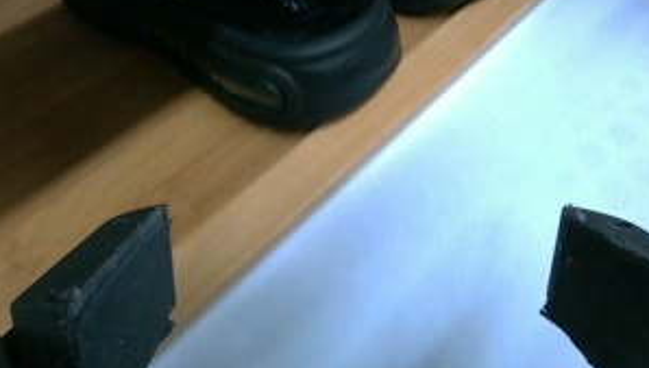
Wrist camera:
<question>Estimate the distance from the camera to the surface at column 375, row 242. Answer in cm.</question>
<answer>About 15.8 centimetres.</answer>
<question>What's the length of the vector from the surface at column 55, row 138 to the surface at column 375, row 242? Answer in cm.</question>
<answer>Somewhere around 12.6 centimetres.</answer>
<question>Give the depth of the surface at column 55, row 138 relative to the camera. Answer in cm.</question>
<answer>Estimated at 17.7 centimetres.</answer>
